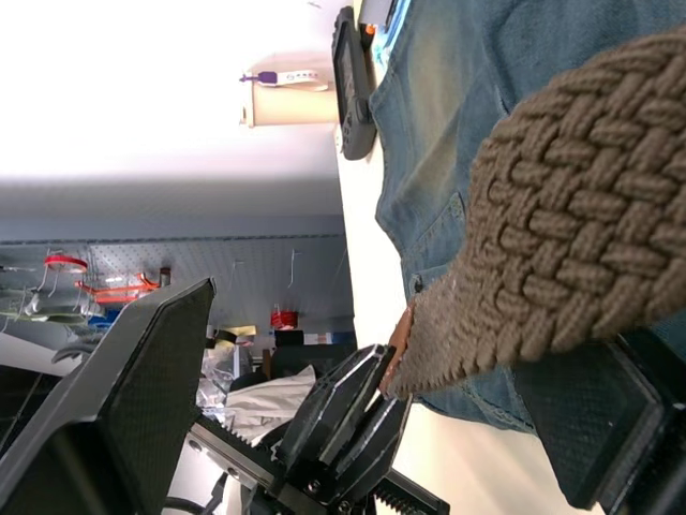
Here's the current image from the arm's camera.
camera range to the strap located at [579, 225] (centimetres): 5
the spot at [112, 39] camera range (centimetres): 64
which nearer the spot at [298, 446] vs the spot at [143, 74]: spot at [298, 446]
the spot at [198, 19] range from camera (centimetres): 62
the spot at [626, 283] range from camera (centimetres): 5
